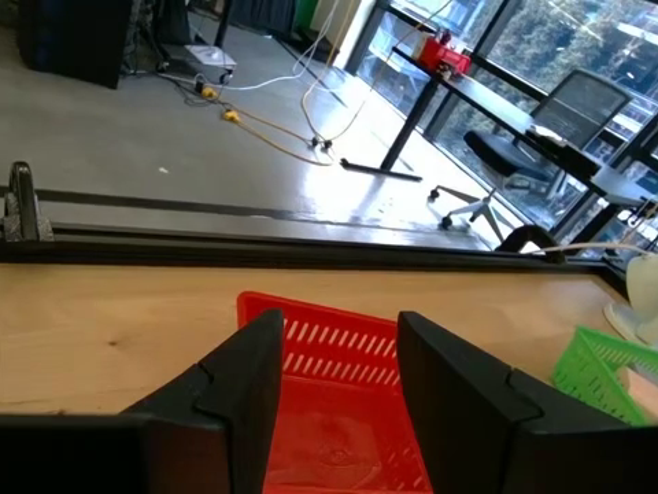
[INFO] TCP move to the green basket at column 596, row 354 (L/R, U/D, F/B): Right 0.25 metres, down 0.16 metres, forward 0.23 metres.
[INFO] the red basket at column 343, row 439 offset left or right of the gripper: Right 0.02 metres.
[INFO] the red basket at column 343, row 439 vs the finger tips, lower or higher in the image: Lower.
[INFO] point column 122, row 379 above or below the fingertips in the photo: Below.
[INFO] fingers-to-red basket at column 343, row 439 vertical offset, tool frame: Down 0.15 metres.
